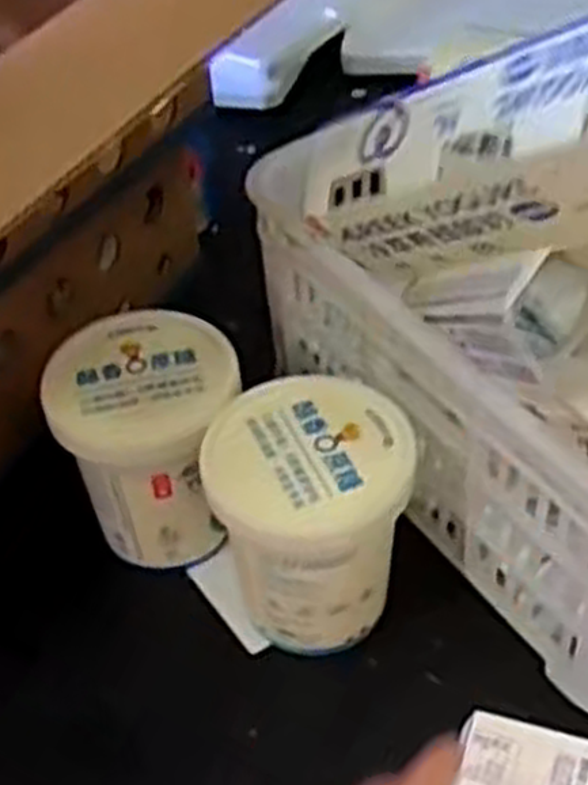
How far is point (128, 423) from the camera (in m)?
0.639
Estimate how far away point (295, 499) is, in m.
0.596
